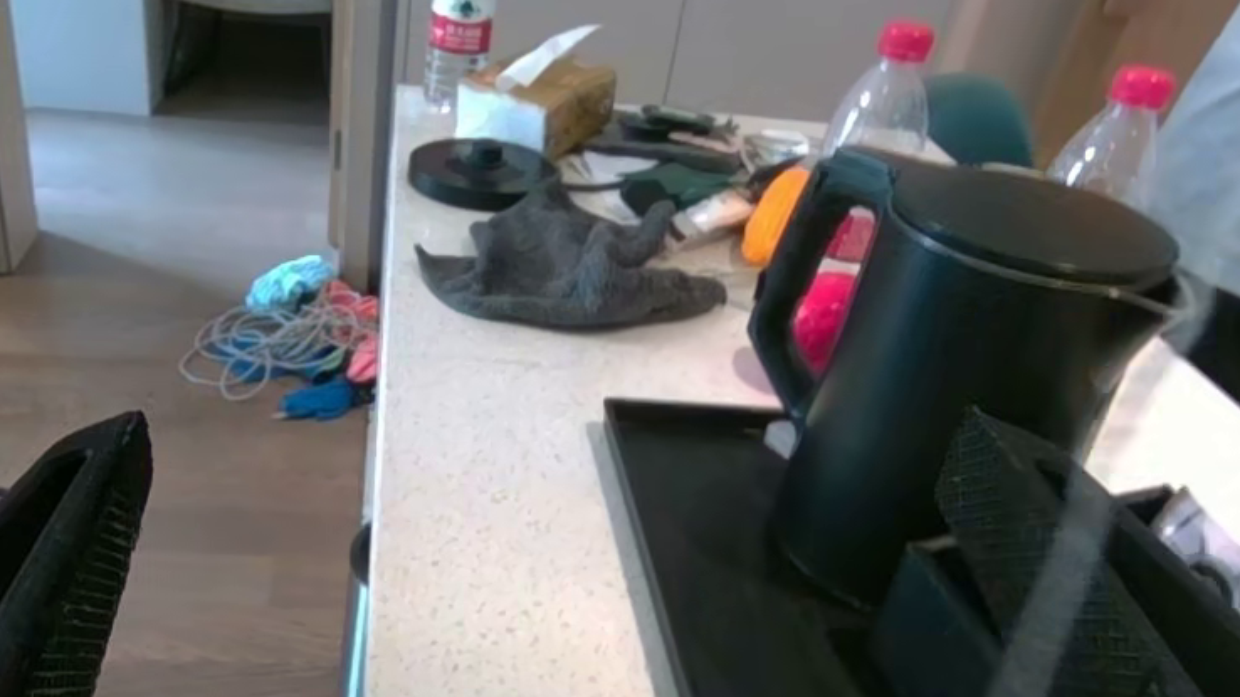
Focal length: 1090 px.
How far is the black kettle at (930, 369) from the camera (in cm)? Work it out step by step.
True span ~ 21.4 cm
Opposite edges: (824, 595), (1021, 177)
Span in the image = sqrt((1021 - 824)**2 + (595 - 177)**2) = 462 px
Depth = focal length * true span / span in the image = 1090 * 21.4 / 462 = 50.5 cm
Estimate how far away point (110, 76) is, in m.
3.576
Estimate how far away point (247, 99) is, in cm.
388.2
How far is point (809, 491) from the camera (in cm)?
54.2
